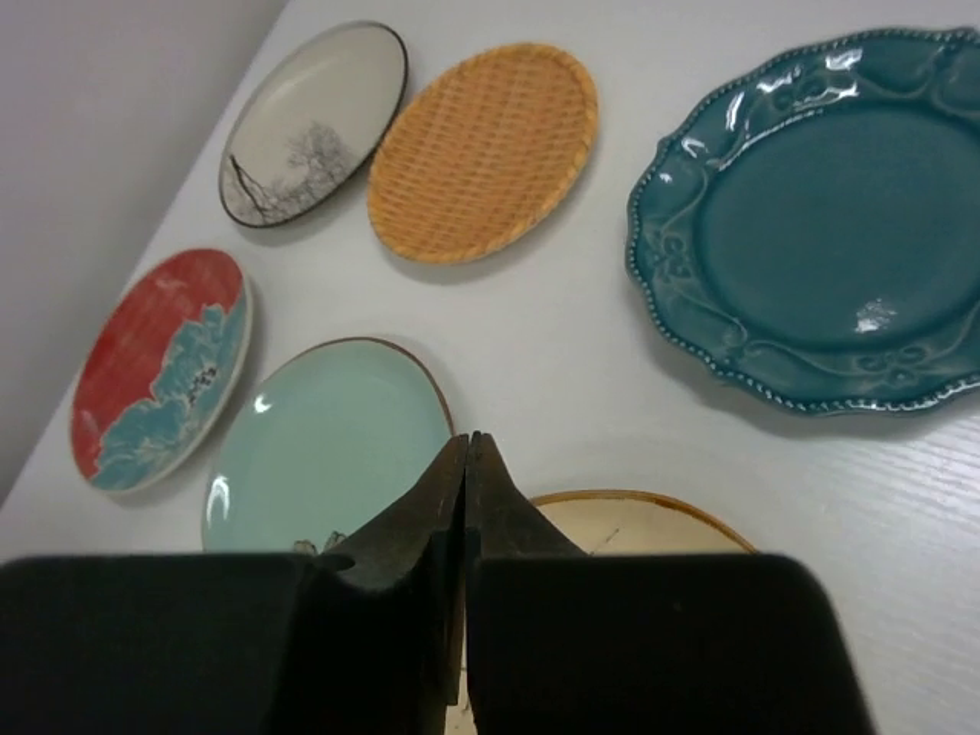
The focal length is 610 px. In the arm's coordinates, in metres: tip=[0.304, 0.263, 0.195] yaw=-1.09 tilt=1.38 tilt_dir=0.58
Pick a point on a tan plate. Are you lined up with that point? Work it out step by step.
Tan plate: at (643, 521)
Spot straight below the gripper: (655, 560)
Error right in the image ≈ -0.001 m
Error up in the image ≈ 0.016 m
Image right, in the arm's axes = (cos(yaw), sin(yaw)) = (cos(-1.09), sin(-1.09)) = (0.462, -0.887)
Image up, in the arm's axes = (-sin(yaw), cos(yaw)) = (0.887, 0.462)
Move = error right × image right + error up × image up = -0.001 × (0.462, -0.887) + 0.016 × (0.887, 0.462) = (0.014, 0.008) m
Goal = tip + move = (0.304, 0.263) + (0.014, 0.008) = (0.318, 0.271) m
Distance to move = √(0.014² + 0.008²) = 0.016 m
Lined up (within 0.02 m)? 0.016 < 0.02, so yes
